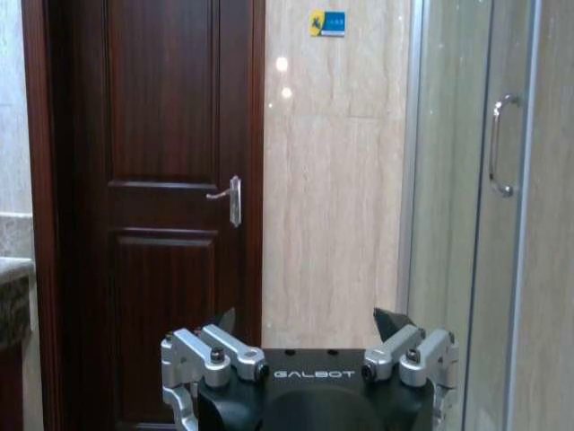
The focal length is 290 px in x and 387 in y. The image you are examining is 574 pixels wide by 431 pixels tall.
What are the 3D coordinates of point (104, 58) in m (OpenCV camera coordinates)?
(-0.714, -0.464, 1.107)

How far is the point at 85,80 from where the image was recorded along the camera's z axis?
111.0 cm

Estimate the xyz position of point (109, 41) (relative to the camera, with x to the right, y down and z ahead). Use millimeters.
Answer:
(-691, -511, 1103)

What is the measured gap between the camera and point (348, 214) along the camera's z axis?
3.488ft

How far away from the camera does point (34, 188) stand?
1.029 meters

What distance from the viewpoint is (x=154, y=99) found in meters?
1.122

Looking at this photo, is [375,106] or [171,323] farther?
[171,323]

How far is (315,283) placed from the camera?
1.078 meters

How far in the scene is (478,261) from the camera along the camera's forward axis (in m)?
0.681

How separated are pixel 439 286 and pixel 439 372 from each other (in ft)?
2.598

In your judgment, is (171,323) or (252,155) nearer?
(252,155)

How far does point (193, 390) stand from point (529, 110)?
2.383ft

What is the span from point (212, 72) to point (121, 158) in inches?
17.21

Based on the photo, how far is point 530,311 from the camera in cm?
110.9

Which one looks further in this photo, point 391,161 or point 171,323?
point 171,323

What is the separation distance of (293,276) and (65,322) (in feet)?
2.884

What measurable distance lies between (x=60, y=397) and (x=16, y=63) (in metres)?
0.933

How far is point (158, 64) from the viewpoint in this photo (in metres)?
1.113

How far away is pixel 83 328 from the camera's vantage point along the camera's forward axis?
117.3 cm

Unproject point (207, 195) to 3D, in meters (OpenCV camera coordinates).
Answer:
(-0.326, -0.073, 1.146)

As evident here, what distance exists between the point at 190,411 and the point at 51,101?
1.248 meters
